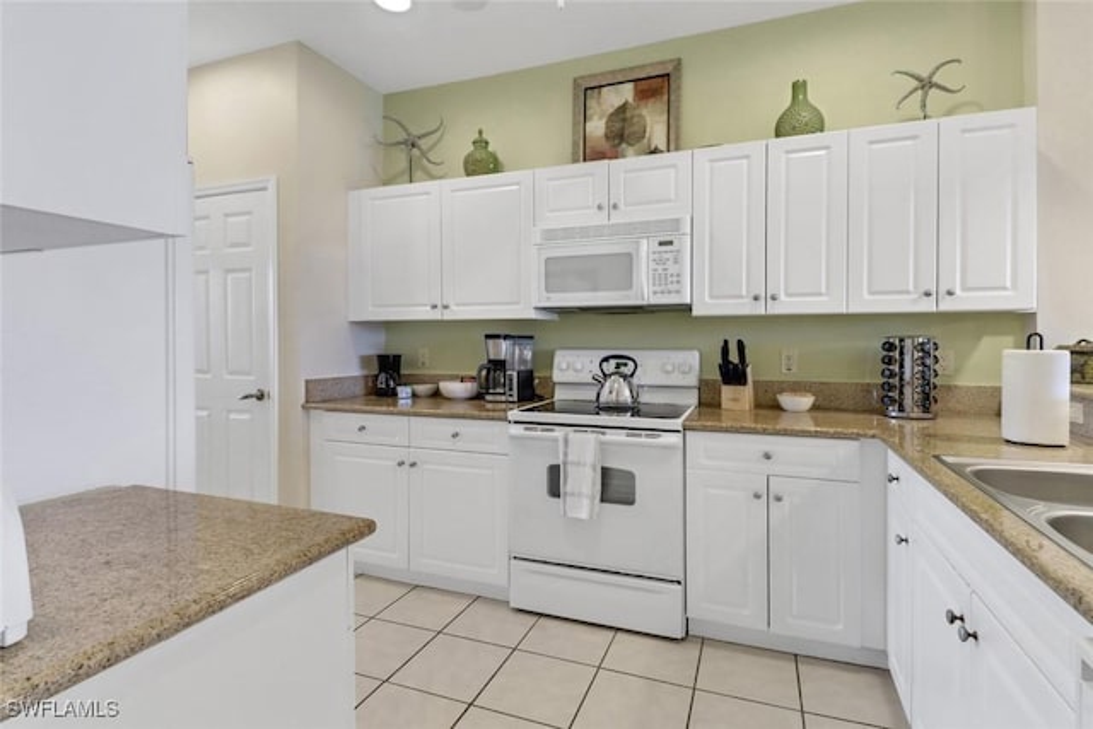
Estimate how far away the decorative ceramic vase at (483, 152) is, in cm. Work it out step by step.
Edge pixels: (480, 128), (480, 175)
Actual size ≈ 26.4 cm
Size in pixels = 175 − 128 = 47 px
Focal length ≈ 550 px
Depth = focal length × actual size / size in pixels = 550 × 26.4 / 47 = 308.9 cm
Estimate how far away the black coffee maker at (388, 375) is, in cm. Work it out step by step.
Edge pixels: (389, 353), (386, 397)
Actual size ≈ 26.2 cm
Size in pixels = √((389 − 386)² + (397 − 353)²) = 44 px
Depth = focal length × actual size / size in pixels = 550 × 26.2 / 44 = 327.5 cm
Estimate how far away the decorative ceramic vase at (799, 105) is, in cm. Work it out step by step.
Edge pixels: (798, 79), (798, 135)
Actual size ≈ 25.1 cm
Size in pixels = 135 − 79 = 56 px
Depth = focal length × actual size / size in pixels = 550 × 25.1 / 56 = 246.5 cm
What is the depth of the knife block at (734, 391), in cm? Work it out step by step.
Edge pixels: (749, 365), (748, 411)
Actual size ≈ 21.4 cm
Size in pixels = √((749 − 748)² + (411 − 365)²) = 46 px
Depth = focal length × actual size / size in pixels = 550 × 21.4 / 46 = 255.9 cm
